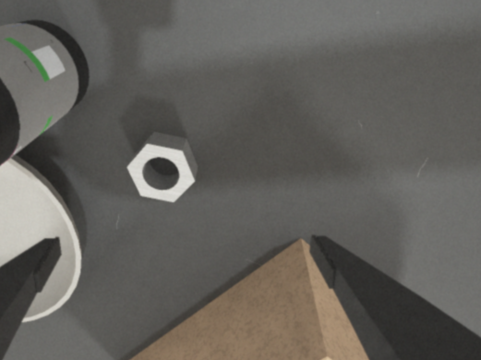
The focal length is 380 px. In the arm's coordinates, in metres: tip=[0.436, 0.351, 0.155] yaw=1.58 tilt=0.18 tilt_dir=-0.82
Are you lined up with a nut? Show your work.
Nut: at (156, 180)
Going straight down, the gripper lands at: (207, 141)
Offset right in the image ≈ -0.028 m
Offset up in the image ≈ -0.023 m
Image right, in the arm's axes = (cos(yaw), sin(yaw)) = (cos(1.58), sin(1.58)) = (-0.009, 1.000)
Image up, in the arm's axes = (-sin(yaw), cos(yaw)) = (-1.000, -0.009)
Move = offset right × image right + offset up × image up = -0.028 × (-0.009, 1.000) + (-0.023) × (-1.000, -0.009) = (0.023, -0.028) m
Goal = tip + move = (0.436, 0.351) + (0.023, -0.028) = (0.459, 0.323) m
Length of the move = √(0.023² + (-0.028)²) = 0.036 m
Lined up (within 0.02 m)? 0.036 ≥ 0.02, so no
